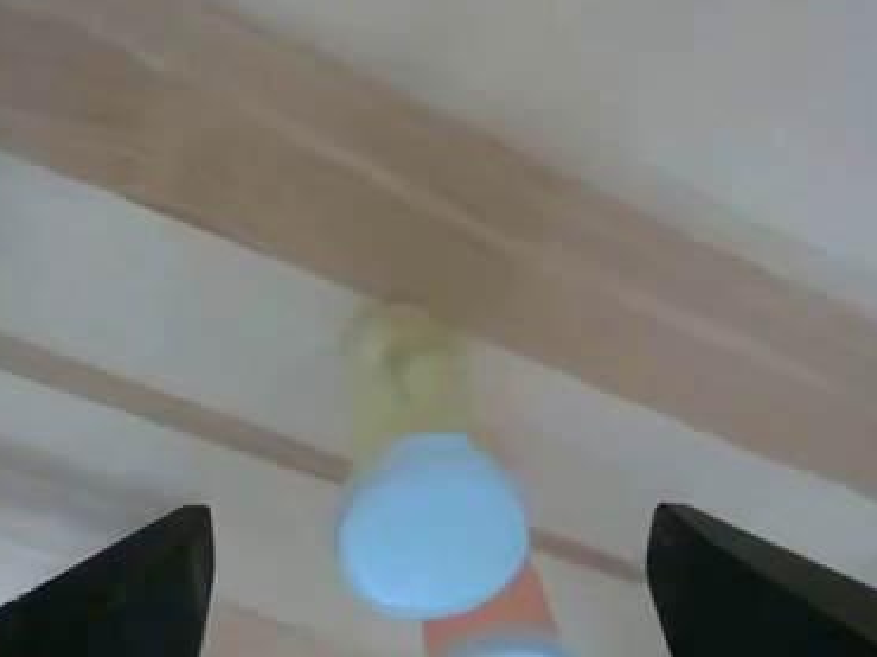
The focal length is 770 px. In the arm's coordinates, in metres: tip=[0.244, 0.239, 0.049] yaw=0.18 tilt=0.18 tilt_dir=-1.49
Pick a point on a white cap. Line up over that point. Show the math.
White cap: at (434, 513)
Where the gripper would land: (433, 537)
Offset right in the picture ≈ 0.000 m
Offset up in the picture ≈ 0.005 m
Picture right, in the arm's axes = (cos(yaw), sin(yaw)) = (cos(0.18), sin(0.18)) = (0.984, 0.179)
Picture up, in the arm's axes = (-sin(yaw), cos(yaw)) = (-0.179, 0.984)
Move = offset right × picture right + offset up × picture up = 0.000 × (0.984, 0.179) + 0.005 × (-0.179, 0.984) = (-0.001, 0.005) m
Target = tip + move = (0.244, 0.239) + (-0.001, 0.005) = (0.243, 0.244) m
Length of the move = √((-0.001)² + 0.005²) = 0.005 m
Lined up before the move (within 0.02 m)? 0.005 < 0.02, so yes
